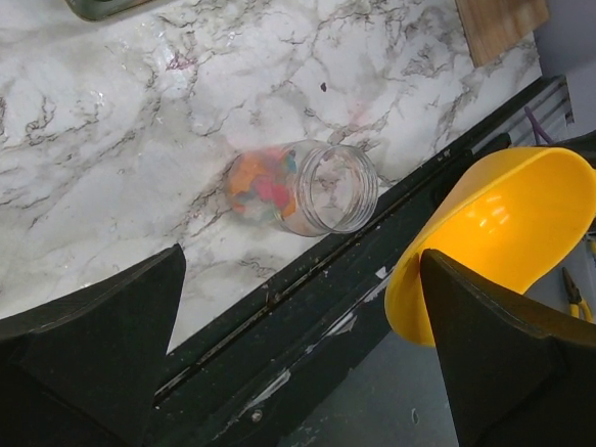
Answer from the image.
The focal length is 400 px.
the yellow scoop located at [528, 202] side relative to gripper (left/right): right
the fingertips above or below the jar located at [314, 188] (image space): below
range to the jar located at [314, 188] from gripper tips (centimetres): 11.5
